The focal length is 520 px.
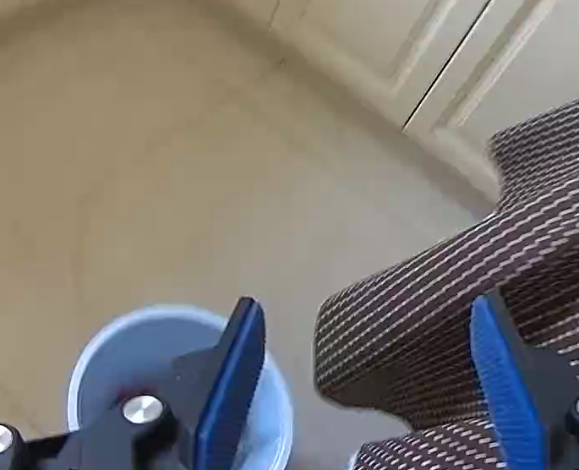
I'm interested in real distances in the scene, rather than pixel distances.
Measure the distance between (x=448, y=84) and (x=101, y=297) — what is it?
77.9cm

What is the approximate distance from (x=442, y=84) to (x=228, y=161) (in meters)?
0.47

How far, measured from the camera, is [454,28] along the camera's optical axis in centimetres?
91.2

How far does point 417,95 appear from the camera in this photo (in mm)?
1057

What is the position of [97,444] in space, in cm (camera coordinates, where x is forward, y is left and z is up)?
(7.5, 3.1, -3.4)

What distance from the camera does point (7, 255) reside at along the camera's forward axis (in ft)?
2.63

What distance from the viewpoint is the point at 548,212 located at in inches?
13.55

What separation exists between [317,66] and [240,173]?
0.34 metres

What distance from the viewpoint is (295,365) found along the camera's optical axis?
34.27 inches

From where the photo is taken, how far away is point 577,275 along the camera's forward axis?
321mm

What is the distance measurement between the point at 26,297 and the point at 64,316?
0.07 m

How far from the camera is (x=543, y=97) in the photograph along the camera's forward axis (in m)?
0.89

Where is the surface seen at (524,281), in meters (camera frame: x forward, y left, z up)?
(0.354, -0.171, -0.037)

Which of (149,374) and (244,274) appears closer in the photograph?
(149,374)

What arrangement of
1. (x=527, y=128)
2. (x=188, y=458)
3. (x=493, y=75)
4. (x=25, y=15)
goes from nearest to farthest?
(x=188, y=458)
(x=527, y=128)
(x=493, y=75)
(x=25, y=15)

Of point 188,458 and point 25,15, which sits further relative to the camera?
point 25,15

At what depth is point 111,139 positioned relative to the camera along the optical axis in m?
0.99
